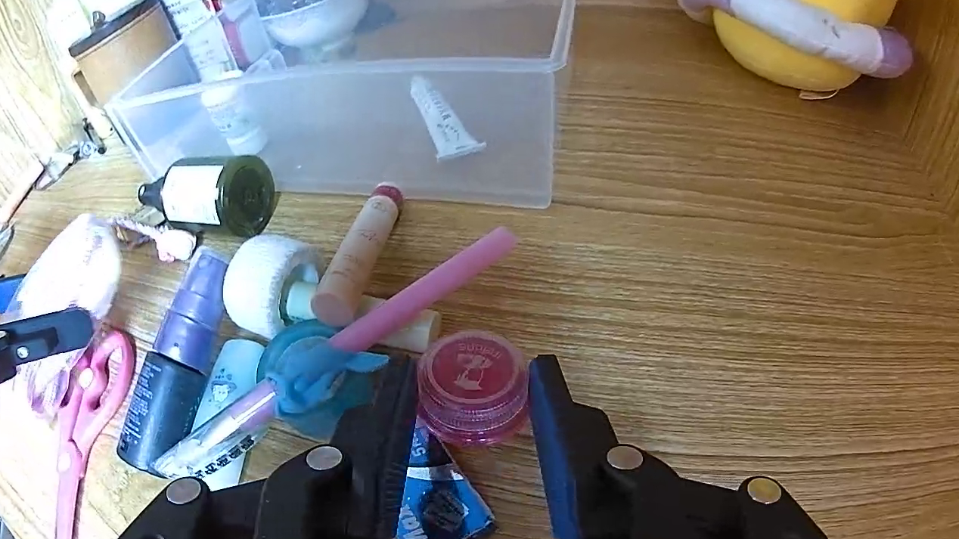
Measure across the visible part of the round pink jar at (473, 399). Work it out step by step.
Physical size ~ 3.3 cm
Edges: (471, 330), (475, 446)
Size in pixels = sqrt((475 - 471)**2 + (446 - 330)**2) = 116 px
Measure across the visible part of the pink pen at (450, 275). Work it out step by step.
Physical size ~ 6.4 cm
Edges: (341, 349), (512, 234)
Size in pixels = sqrt((512 - 341)**2 + (349 - 234)**2) = 206 px
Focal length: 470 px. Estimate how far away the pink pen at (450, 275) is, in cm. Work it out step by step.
Distance = focal length * physical size / size in pixels = 470 * 6.4 / 206 = 14.6 cm
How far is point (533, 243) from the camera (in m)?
0.192
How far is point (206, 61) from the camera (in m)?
0.275
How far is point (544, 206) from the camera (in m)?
0.202
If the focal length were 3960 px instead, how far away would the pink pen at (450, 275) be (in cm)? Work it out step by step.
Distance = focal length * physical size / size in pixels = 3960 * 6.4 / 206 = 123.0 cm
